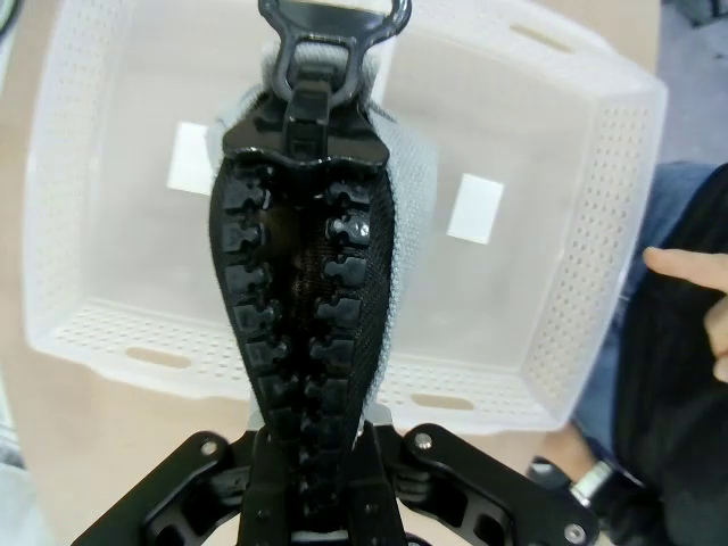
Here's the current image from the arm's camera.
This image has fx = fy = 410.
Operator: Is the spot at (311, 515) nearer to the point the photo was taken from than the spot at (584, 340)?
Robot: Yes.
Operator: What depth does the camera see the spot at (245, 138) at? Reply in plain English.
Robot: I'd estimate 8.5 cm.
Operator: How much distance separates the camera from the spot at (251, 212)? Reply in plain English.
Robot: 8.1 cm, roughly.
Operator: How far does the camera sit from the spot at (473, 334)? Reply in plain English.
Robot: 32.5 cm.
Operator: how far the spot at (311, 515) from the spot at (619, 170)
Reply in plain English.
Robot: About 32.1 cm apart.
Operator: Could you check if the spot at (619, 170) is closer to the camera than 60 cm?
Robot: Yes.
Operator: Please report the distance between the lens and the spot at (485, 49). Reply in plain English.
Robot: Somewhere near 27.4 cm.
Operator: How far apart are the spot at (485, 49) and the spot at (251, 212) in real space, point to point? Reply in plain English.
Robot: Somewhere around 28.1 cm.
